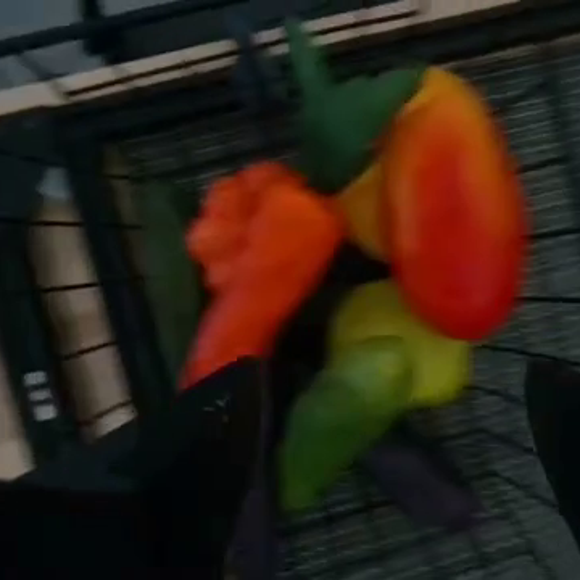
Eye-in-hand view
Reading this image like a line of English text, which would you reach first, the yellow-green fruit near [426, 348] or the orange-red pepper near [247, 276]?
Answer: the orange-red pepper
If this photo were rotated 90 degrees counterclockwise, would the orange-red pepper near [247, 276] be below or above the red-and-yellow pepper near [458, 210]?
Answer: below
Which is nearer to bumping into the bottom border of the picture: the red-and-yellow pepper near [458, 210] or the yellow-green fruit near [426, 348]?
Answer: the yellow-green fruit
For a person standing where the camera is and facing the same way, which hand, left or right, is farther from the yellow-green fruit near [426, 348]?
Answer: left
